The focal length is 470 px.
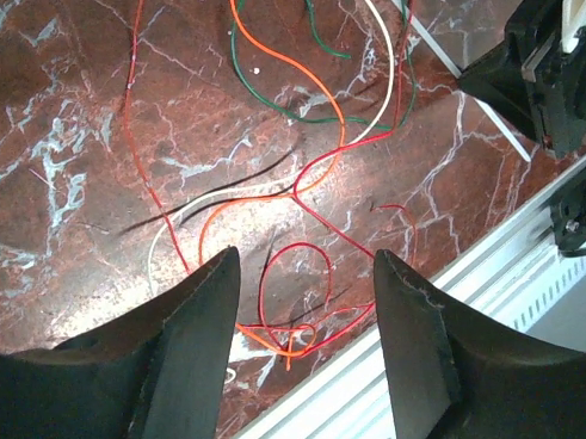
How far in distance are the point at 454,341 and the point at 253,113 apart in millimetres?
213

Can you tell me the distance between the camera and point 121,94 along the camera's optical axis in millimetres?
231

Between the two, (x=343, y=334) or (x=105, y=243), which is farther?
(x=343, y=334)

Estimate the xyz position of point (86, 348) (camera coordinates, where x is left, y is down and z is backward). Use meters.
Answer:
(0.031, 0.019, -0.072)

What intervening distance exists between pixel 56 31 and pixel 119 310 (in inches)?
5.66

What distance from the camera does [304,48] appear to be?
272mm

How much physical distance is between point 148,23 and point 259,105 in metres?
0.072

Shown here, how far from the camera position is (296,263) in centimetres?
30.7

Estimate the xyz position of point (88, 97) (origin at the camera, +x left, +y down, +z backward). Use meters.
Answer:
(0.098, -0.059, -0.224)

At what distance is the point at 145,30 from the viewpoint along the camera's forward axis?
22.9cm

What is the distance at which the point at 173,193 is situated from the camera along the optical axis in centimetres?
25.6

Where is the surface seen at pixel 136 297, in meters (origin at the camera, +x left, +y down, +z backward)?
(0.086, 0.043, -0.261)

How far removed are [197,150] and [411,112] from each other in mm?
155

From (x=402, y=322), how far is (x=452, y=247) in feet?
0.965

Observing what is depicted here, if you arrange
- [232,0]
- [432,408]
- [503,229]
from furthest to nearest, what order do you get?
[503,229]
[232,0]
[432,408]

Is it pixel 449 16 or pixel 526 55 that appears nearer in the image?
pixel 526 55

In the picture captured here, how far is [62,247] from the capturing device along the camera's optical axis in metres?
0.236

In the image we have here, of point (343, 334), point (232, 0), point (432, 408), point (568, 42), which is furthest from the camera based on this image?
point (343, 334)

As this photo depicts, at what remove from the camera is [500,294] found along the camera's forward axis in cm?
41.8

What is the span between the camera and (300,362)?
1.079 feet

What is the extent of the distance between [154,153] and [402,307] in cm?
18.1

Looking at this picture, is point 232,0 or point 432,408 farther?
point 232,0

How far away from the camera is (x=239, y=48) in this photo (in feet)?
0.831
